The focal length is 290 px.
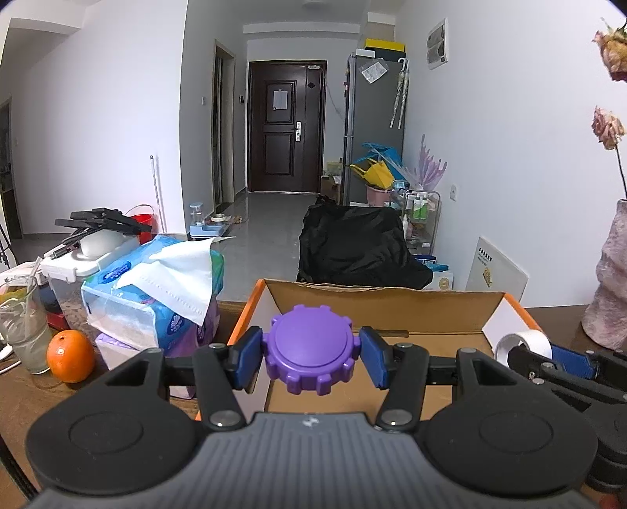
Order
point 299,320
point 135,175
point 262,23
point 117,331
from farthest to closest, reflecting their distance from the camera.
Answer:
1. point 262,23
2. point 135,175
3. point 117,331
4. point 299,320

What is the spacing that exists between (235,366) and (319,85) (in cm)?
453.5

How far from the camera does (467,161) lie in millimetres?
1369

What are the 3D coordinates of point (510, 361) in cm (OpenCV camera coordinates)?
(14.0, 7.1, 16.4)

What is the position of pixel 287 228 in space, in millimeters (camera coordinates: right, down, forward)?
(-248, -325, 2942)

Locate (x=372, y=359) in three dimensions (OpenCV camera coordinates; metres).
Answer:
(0.026, 0.042, 0.119)

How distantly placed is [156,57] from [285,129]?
2480 mm

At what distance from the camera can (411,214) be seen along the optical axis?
1.714 metres

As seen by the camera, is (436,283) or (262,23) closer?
(436,283)

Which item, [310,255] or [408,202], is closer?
[310,255]

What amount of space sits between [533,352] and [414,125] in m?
2.491

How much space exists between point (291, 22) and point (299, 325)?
4.583 metres

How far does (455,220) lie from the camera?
5.023 feet

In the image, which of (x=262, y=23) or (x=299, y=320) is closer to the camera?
(x=299, y=320)

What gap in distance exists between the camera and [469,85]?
1.220 metres

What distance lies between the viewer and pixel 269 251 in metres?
2.434

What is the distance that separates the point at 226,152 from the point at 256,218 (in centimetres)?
105.7

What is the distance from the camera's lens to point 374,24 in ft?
8.334

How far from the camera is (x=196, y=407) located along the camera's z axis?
24.6 centimetres

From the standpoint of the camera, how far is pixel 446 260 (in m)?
1.649

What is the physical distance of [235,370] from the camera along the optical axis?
99mm

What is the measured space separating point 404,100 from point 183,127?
202.2cm

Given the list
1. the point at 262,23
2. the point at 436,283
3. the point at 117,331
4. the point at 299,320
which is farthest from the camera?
the point at 262,23
